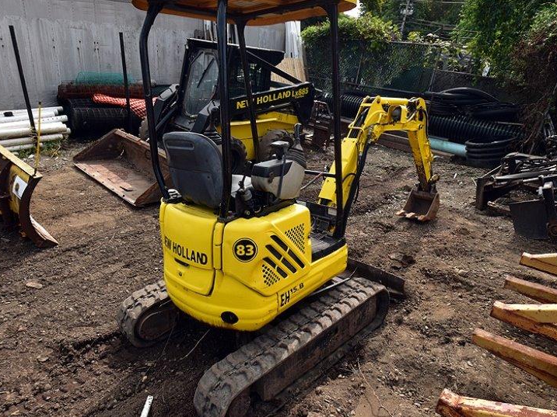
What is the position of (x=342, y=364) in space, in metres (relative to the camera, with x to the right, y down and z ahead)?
(0.51, 1.26, 3.26)

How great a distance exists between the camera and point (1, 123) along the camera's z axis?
8.33m

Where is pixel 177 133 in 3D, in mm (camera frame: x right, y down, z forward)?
(-638, -471, 2469)

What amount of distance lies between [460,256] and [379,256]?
1.00 m

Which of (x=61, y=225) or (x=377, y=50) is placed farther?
(x=377, y=50)

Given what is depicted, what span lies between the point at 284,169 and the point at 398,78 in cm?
1246

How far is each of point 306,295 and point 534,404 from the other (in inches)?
69.9

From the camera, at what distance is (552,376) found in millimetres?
2293

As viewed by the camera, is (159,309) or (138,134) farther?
(138,134)

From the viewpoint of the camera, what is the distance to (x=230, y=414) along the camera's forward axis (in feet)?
8.43

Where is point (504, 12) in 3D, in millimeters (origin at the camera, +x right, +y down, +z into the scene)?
(6021, -5252, 10931)

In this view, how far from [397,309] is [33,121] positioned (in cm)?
872

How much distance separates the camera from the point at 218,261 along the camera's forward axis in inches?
98.8

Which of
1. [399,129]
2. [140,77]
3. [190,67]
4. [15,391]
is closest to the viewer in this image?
[15,391]

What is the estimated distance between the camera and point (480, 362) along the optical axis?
11.0 ft

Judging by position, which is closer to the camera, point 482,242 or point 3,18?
point 482,242

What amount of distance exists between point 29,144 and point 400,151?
335 inches

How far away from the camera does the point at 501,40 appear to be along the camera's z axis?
1096cm

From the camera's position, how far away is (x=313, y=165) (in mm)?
8839

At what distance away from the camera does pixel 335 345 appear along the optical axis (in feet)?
10.8

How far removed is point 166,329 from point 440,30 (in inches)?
1487

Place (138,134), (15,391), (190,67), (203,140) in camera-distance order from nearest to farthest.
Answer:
(203,140) → (15,391) → (190,67) → (138,134)

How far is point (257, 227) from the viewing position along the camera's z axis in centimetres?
249
